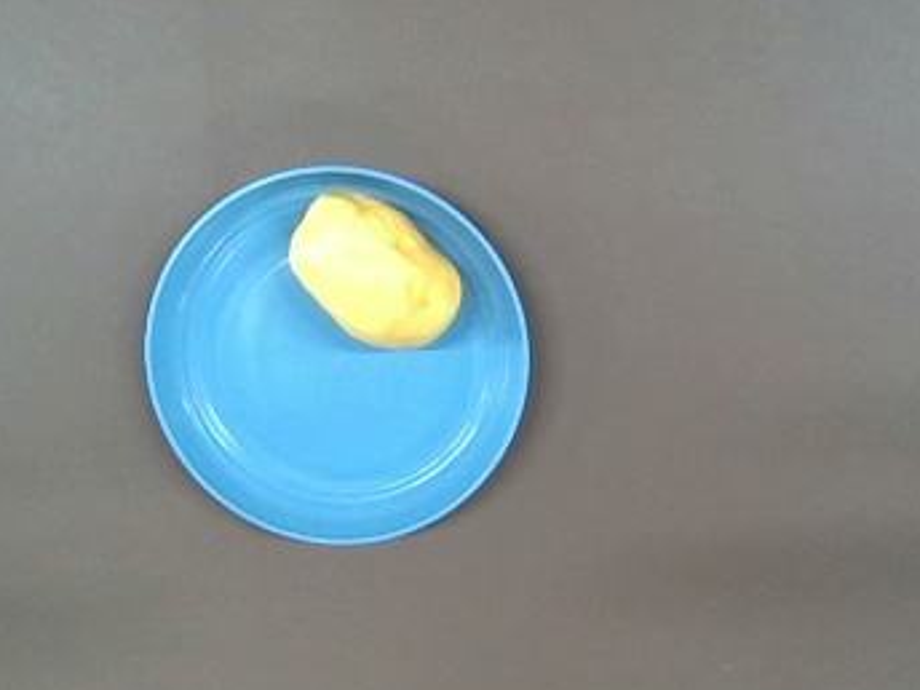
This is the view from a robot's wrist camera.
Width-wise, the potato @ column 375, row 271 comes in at 6.2 cm.
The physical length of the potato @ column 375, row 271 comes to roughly 8.8 cm.
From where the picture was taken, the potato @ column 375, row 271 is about 49.9 cm away.
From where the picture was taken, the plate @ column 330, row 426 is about 56.3 cm away.
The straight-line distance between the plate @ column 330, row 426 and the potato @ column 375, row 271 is 10.3 cm.
